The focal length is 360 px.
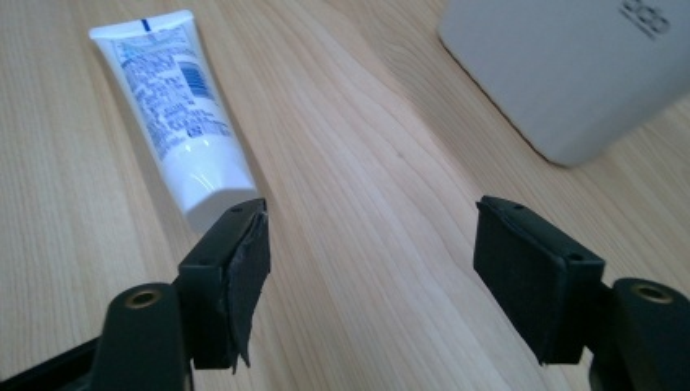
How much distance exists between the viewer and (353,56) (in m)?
0.247

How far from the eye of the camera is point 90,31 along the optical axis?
0.218 m

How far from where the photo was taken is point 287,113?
219mm

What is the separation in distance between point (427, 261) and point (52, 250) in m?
0.186

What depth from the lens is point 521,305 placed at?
81 mm

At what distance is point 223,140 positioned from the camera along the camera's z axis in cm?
17.8

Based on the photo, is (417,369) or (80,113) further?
(80,113)

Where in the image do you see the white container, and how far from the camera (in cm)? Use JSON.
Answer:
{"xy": [586, 69], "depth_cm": 17.8}

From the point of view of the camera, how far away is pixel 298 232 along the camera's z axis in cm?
18.8

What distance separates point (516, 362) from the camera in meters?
0.173

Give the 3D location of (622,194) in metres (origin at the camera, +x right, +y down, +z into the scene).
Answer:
(0.177, 0.000, 0.224)

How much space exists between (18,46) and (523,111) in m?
0.316

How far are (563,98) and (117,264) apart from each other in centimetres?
24.9

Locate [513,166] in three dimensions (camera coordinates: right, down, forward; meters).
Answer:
(0.107, -0.018, 0.223)

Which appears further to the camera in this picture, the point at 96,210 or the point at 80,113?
the point at 80,113

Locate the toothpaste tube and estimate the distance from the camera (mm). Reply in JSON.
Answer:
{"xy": [178, 111], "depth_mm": 179}

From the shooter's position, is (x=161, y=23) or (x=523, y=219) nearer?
(x=523, y=219)

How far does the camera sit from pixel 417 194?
0.675 feet

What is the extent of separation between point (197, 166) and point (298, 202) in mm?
55
